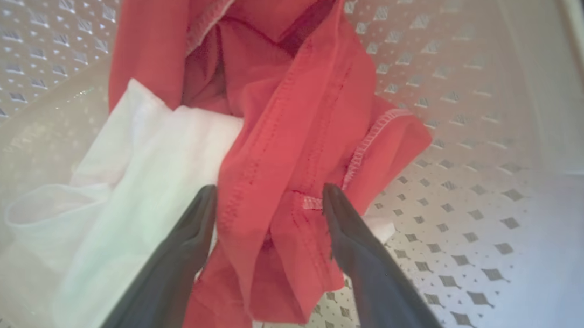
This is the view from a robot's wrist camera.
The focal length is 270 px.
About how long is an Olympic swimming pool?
An Olympic swimming pool is 50 metres long.
Which one is closer up, the spot at 402,78 or the spot at 62,174?
The spot at 402,78
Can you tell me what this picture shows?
A gripper with two dark fingers reaches over red and white fabric lying in a pale basket with small holes.
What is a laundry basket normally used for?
Holding or carrying clothes
which one is more distant the spot at 511,272 or the spot at 0,280
The spot at 0,280
is the spot at 20,278 further away than 2.3 inches from cam
True or false?
True
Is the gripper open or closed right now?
Open
Looking at this photo, what's the depth of the basket at 474,216?
About 5.1 inches
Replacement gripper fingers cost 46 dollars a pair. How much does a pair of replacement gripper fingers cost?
46 dollars
